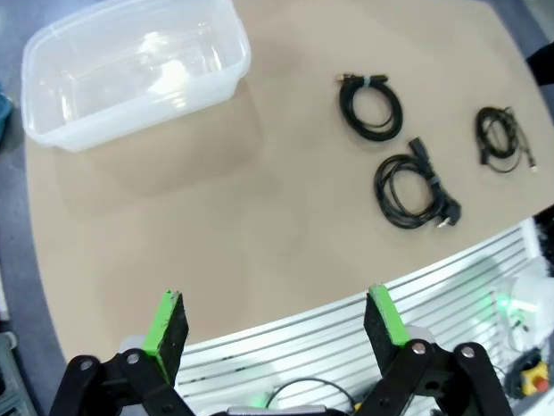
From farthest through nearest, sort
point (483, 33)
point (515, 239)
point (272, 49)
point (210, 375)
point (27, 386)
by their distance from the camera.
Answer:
point (27, 386)
point (515, 239)
point (483, 33)
point (210, 375)
point (272, 49)

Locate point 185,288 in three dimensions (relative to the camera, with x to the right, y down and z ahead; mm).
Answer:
(-133, 116, 445)

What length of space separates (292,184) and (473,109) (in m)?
0.438

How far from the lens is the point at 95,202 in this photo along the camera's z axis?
1.459 ft

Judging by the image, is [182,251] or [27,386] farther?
[27,386]

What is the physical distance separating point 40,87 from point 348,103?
50.0 cm

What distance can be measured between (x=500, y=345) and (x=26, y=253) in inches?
74.28

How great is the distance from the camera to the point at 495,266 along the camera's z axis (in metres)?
0.687

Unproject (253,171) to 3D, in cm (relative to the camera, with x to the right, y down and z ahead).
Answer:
(-3.5, -5.5, 48.6)

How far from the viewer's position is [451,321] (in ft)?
2.126

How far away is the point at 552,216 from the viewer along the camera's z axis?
137.0 cm

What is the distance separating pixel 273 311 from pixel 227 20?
42.9 cm

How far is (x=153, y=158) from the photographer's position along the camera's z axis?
0.468 meters

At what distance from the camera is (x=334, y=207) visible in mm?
495

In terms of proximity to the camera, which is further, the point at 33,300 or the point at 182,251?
the point at 33,300

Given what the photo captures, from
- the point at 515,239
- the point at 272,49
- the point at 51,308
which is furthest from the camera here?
the point at 515,239

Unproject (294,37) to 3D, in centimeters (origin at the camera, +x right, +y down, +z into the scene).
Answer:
(3.3, -31.2, 53.9)

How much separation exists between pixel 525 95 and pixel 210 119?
2.527ft

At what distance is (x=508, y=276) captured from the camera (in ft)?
2.252

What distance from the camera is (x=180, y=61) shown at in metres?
0.488

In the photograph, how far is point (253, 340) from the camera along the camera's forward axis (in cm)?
58.5

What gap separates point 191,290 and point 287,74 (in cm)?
38.3

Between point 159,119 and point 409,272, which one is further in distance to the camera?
point 409,272
